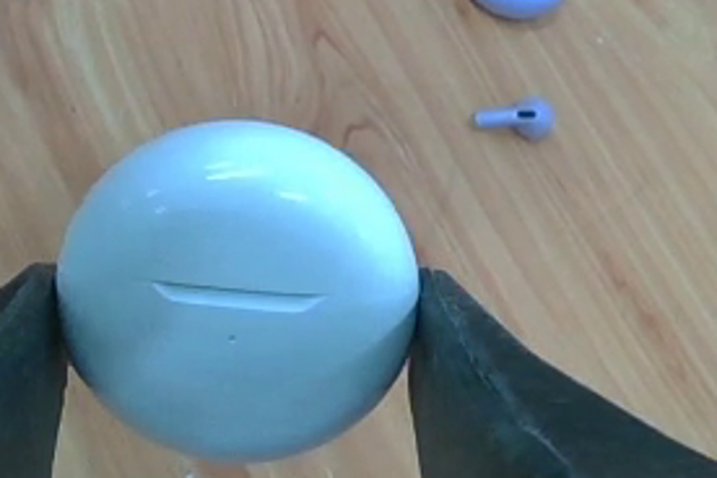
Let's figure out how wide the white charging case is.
About 0.047 m across.
